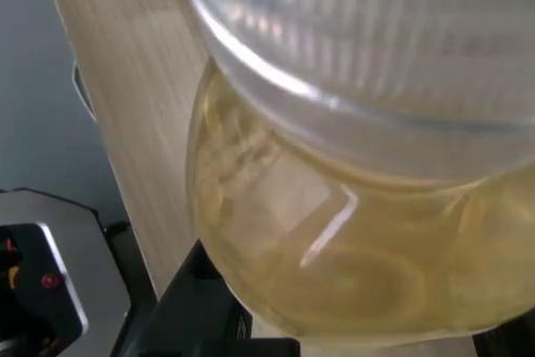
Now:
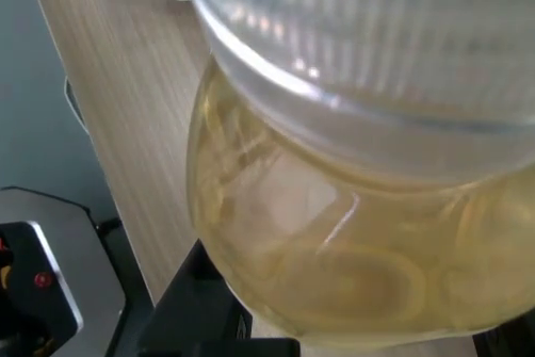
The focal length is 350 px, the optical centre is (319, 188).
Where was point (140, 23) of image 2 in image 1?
out of view
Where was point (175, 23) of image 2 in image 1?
out of view
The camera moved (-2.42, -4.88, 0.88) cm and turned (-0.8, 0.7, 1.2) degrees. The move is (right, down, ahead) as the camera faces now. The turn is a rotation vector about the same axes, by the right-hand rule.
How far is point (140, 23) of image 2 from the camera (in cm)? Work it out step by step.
Same point in image 1: out of view, so can't triangulate
Estimated depth: about 42.8 cm
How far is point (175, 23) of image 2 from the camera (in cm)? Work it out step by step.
Same point in image 1: out of view, so can't triangulate
Estimated depth: about 45.0 cm
